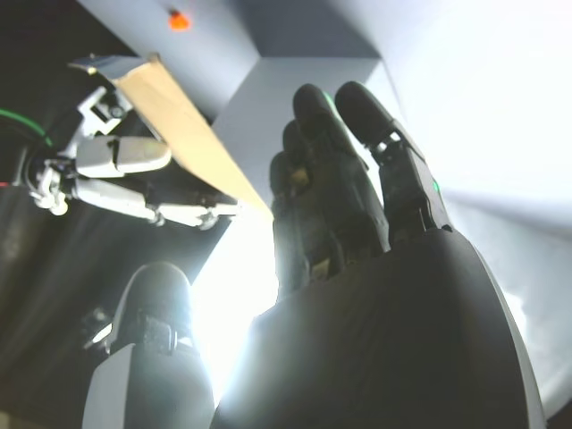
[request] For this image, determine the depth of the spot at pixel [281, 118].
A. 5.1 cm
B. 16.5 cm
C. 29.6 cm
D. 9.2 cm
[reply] C
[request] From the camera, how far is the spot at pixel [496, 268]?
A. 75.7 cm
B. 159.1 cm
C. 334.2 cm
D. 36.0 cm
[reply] D
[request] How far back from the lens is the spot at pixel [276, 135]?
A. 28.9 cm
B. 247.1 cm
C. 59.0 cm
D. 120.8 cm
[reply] A
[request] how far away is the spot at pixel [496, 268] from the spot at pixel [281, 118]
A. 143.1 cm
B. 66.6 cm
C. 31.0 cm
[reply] C
